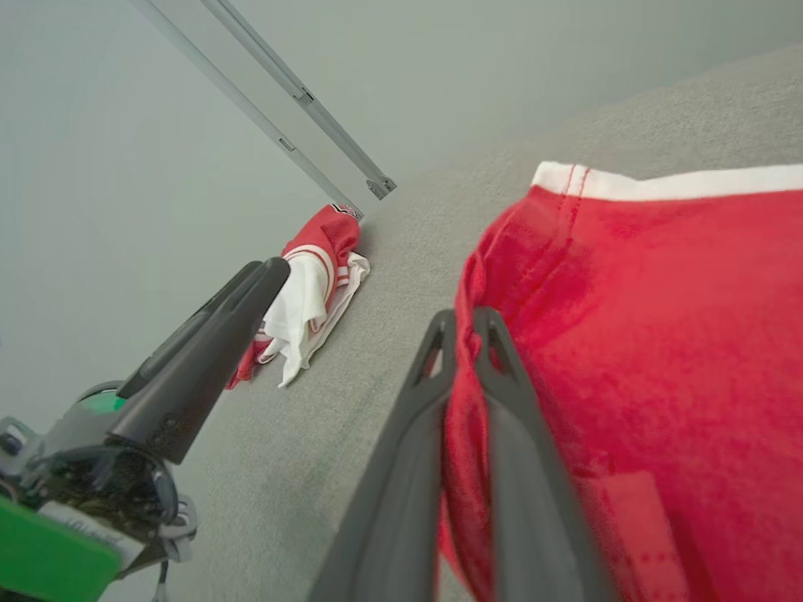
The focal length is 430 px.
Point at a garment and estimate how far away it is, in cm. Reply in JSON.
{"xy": [308, 307], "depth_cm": 34.4}
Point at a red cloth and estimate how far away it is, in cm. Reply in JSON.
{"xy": [328, 237], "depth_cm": 41.6}
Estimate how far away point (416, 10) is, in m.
0.680
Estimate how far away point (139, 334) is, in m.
0.789
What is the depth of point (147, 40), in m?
0.783
